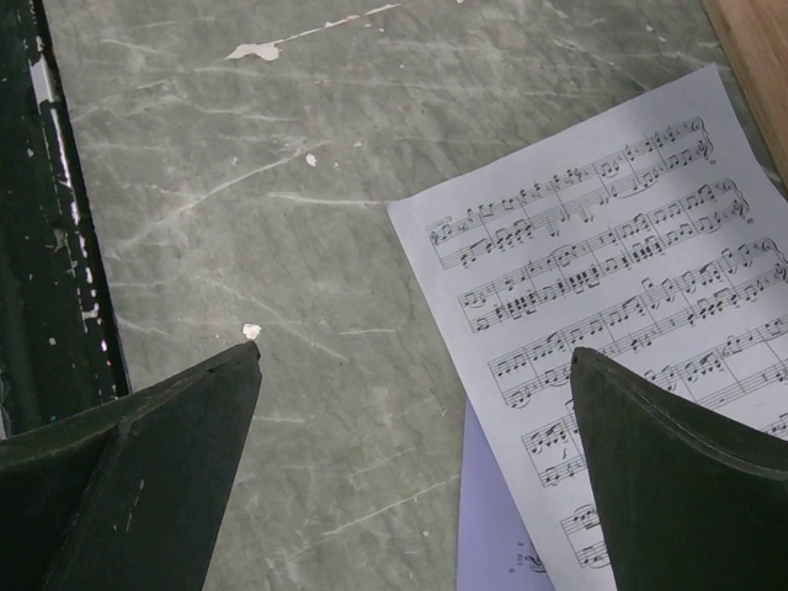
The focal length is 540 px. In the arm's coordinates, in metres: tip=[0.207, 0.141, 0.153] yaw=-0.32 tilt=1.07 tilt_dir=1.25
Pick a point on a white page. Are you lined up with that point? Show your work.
White page: pixel (681, 264)
Where the gripper would land, going straight down: (425, 381)
Error right in the image ≈ 0.143 m
Error up in the image ≈ 0.064 m
Image right, in the arm's axes = (cos(yaw), sin(yaw)) = (cos(-0.32), sin(-0.32)) = (0.949, -0.315)
Image up, in the arm's axes = (-sin(yaw), cos(yaw)) = (0.315, 0.949)
Move = error right × image right + error up × image up = 0.143 × (0.949, -0.315) + 0.064 × (0.315, 0.949) = (0.156, 0.016) m
Goal = tip + move = (0.207, 0.141) + (0.156, 0.016) = (0.363, 0.157) m
Length of the move = √(0.156² + 0.016²) = 0.157 m
Lined up (within 0.02 m)? 0.157 ≥ 0.02, so no
